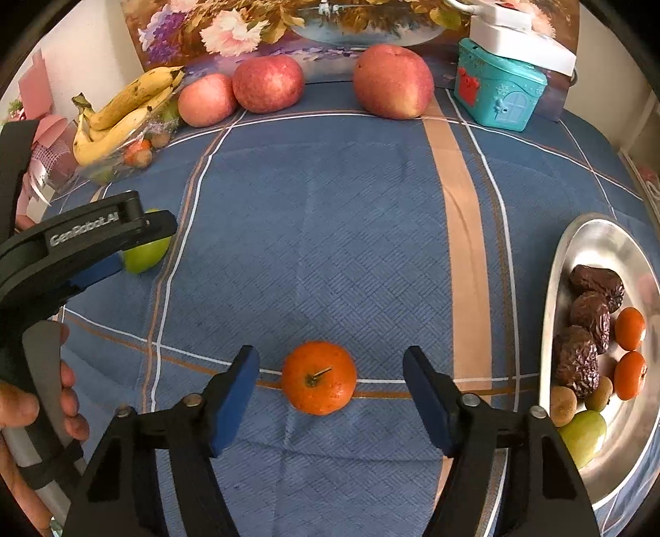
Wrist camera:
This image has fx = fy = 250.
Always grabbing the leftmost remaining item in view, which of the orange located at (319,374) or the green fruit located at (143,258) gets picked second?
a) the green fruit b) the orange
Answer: b)
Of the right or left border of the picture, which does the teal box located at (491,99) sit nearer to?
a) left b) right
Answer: b)
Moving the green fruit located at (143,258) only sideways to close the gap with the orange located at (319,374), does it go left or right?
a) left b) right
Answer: b)
